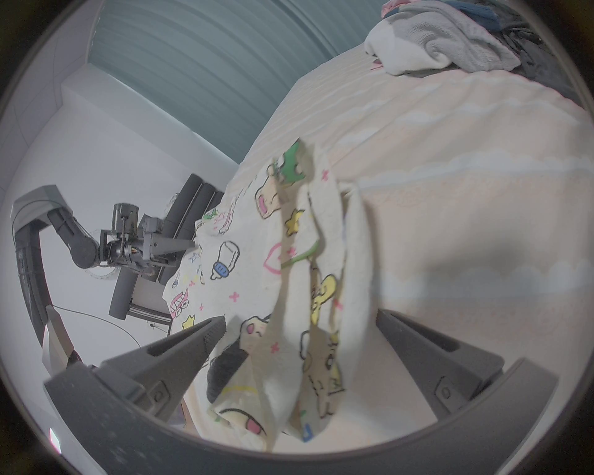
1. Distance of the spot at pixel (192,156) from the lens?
around 59.1 in
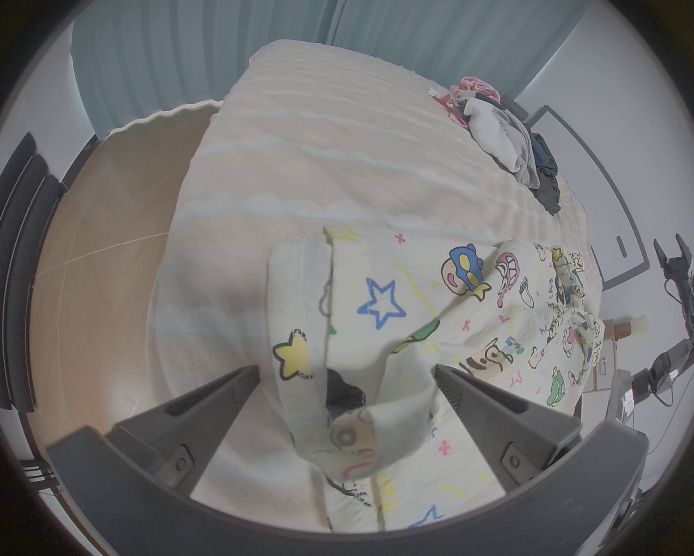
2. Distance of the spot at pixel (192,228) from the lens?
around 3.9 in
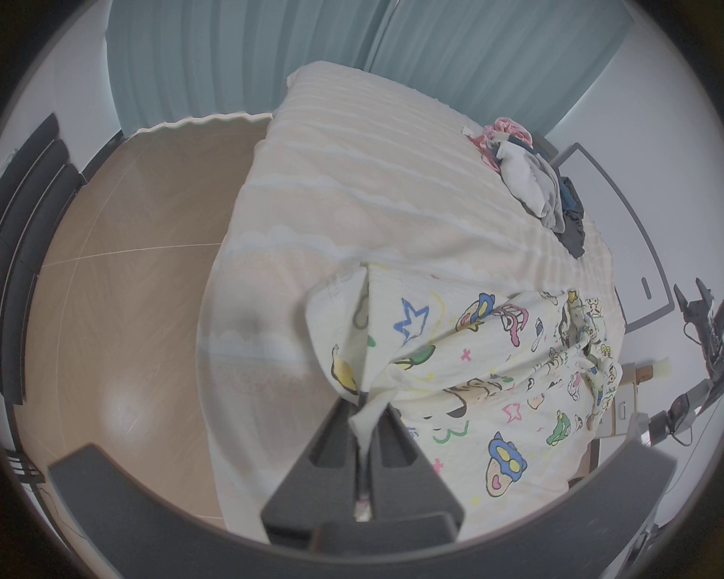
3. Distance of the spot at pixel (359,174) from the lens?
around 7.9 in
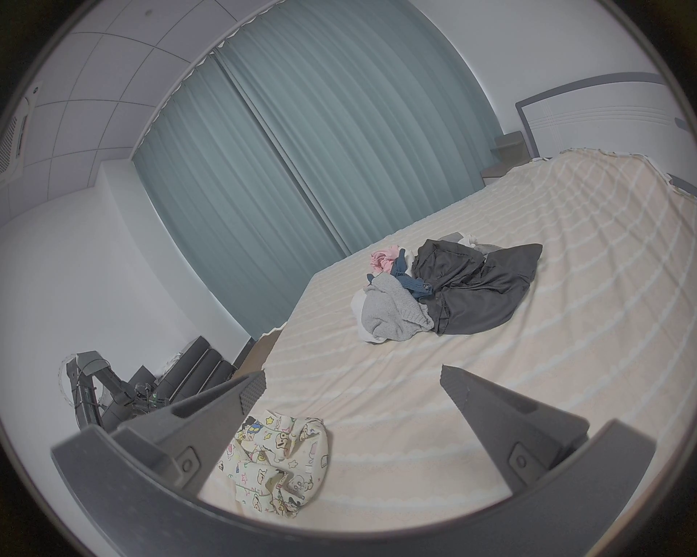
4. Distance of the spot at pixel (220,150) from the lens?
around 49.9 in
